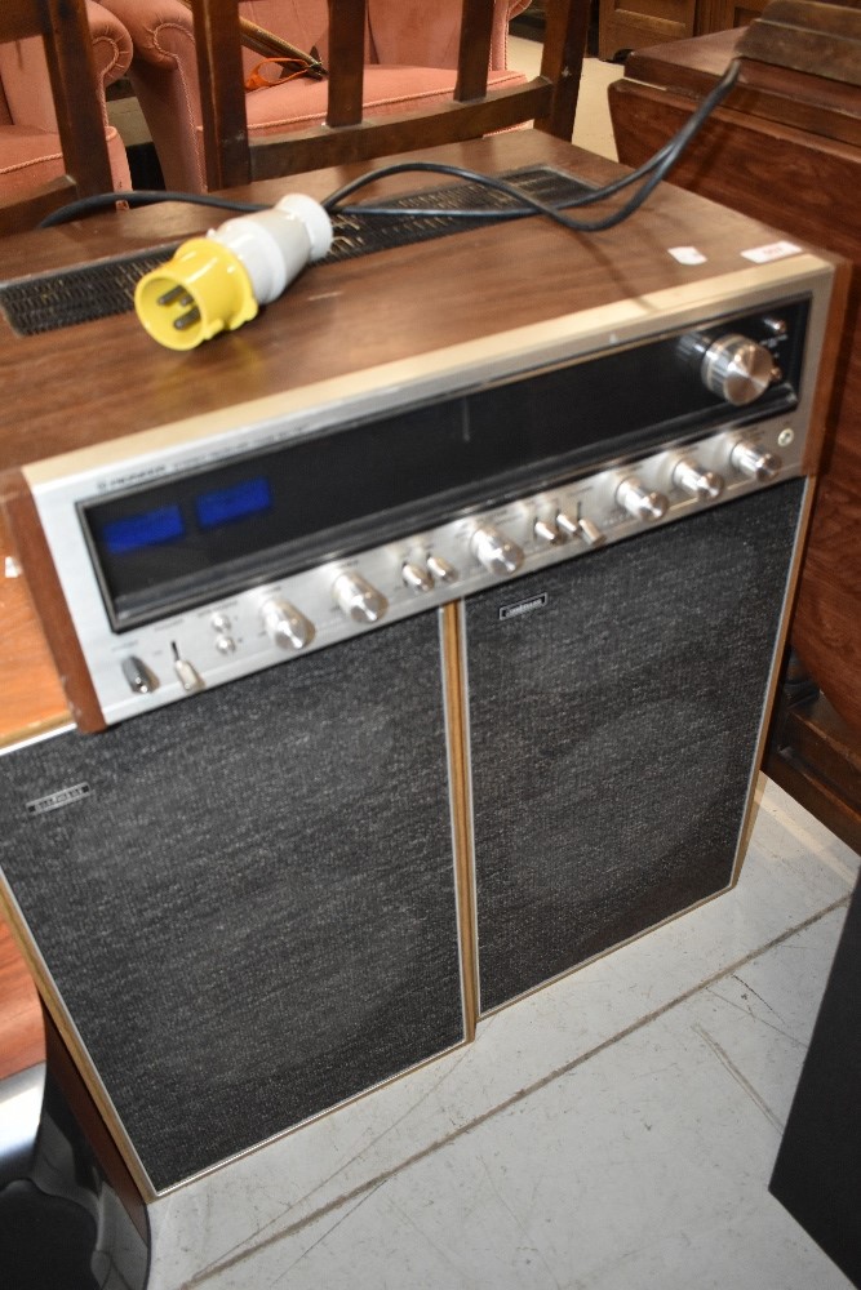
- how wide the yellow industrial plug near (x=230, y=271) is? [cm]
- 5.4 cm
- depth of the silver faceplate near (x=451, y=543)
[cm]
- 110.7 cm
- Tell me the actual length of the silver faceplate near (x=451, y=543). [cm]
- 46.6 cm
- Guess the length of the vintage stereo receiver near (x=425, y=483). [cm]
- 46.9 cm
